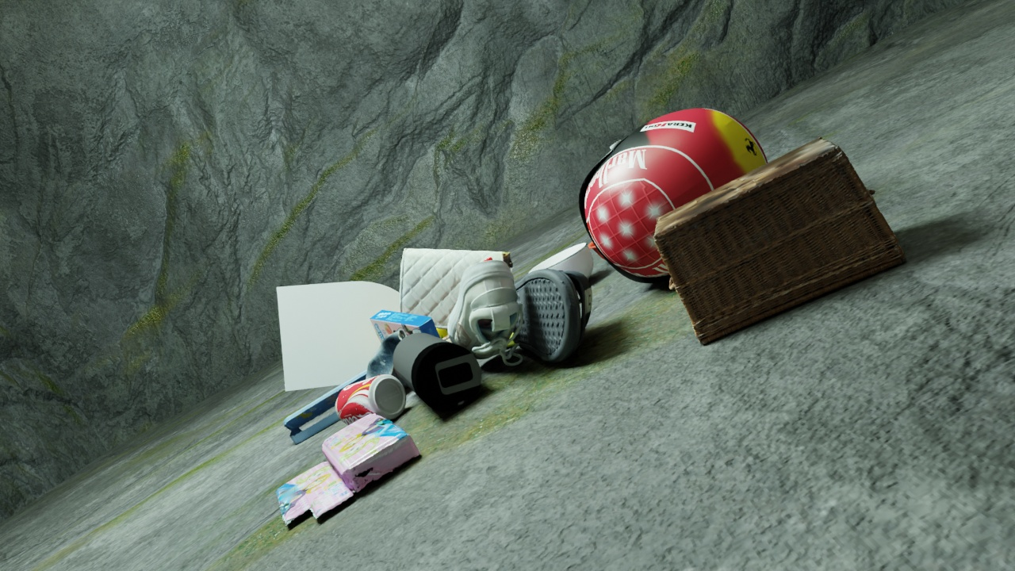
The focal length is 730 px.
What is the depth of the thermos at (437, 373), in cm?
99.0
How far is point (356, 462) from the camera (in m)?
0.842
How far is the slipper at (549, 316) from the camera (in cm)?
91.0
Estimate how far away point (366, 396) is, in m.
1.009
